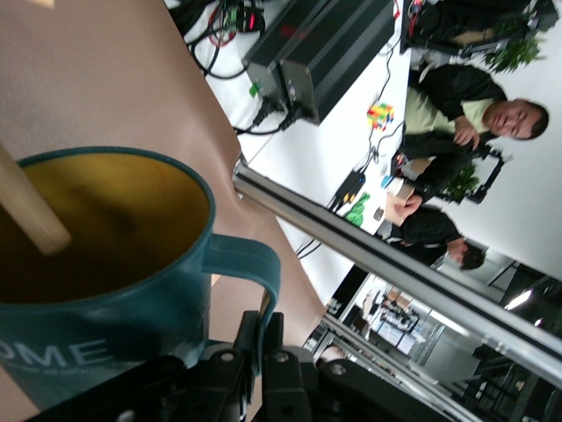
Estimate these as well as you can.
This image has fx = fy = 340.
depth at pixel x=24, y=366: 9.6 centimetres
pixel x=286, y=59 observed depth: 48.3 centimetres
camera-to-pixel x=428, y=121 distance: 167.2 centimetres
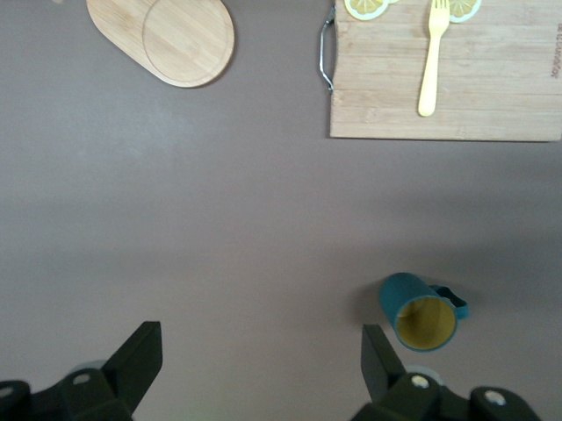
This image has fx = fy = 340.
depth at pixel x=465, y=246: 52.8 centimetres
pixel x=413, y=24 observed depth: 45.8 centimetres
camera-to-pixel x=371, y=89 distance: 47.3 centimetres
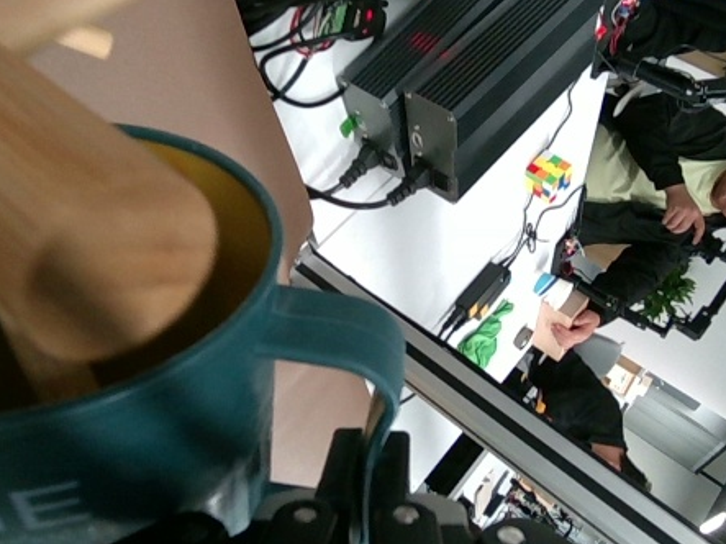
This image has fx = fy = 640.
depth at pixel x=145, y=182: 7.4 centimetres
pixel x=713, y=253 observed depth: 158.4 centimetres
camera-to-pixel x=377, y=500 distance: 12.9 centimetres
